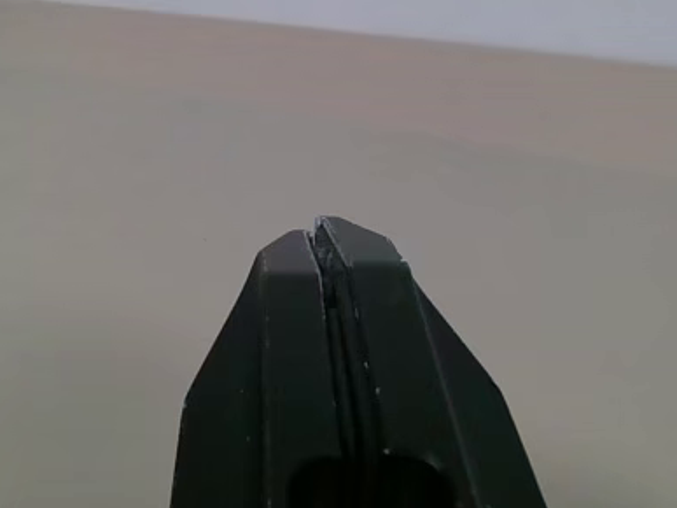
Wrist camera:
1. Please report the distance between the lens and the surface at (258, 361). (Unit: inches)
2.7 inches
2. What depth does the camera see the surface at (345, 237) at, in inches?
3.4 inches
3. Estimate the distance from the camera to the surface at (224, 337). (Unit: inches)
2.8 inches
